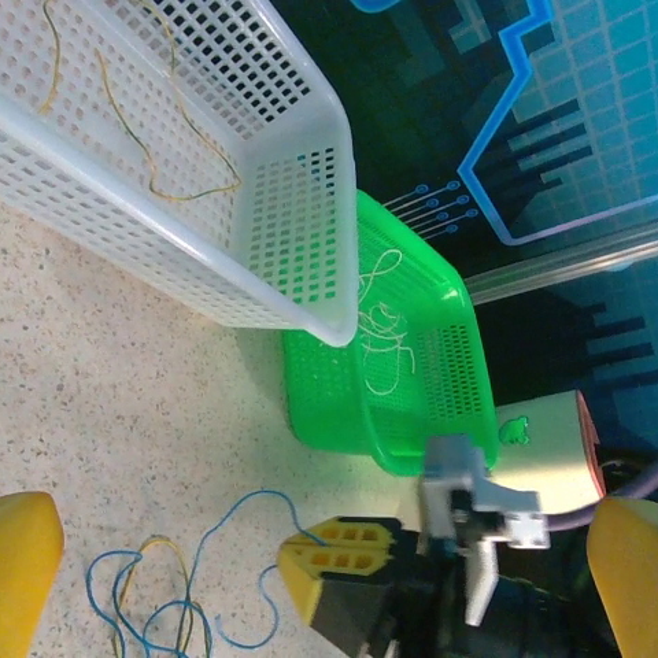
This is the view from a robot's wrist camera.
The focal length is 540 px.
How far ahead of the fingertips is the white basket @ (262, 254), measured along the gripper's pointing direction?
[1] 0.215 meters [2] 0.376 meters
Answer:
2
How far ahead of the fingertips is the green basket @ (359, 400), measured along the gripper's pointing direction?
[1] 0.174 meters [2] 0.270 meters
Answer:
2
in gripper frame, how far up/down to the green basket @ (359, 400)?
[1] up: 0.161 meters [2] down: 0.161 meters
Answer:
2
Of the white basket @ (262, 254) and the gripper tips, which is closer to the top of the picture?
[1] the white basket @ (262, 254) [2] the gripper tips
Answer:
1
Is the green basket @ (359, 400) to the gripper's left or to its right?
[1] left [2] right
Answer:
2
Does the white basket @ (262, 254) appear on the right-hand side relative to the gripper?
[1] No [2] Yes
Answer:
1
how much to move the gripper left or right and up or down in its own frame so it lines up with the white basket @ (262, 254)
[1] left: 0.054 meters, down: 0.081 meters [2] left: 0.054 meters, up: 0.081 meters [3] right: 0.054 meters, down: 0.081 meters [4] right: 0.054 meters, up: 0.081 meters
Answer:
1
